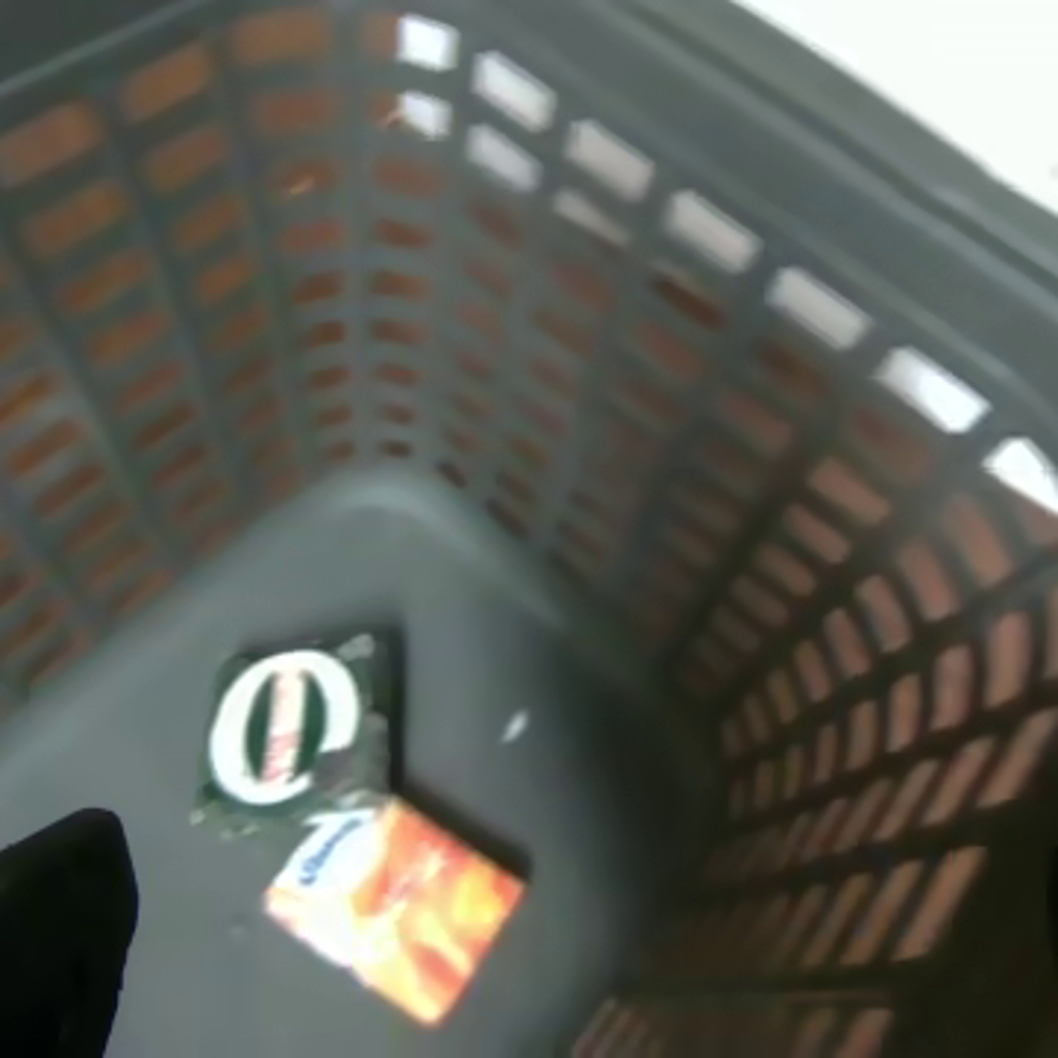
How far from the camera would you say the orange box is (centimeters)? Return JSON. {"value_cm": 32.3}
the orange box, width
[centimeters] Return JSON. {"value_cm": 7.2}
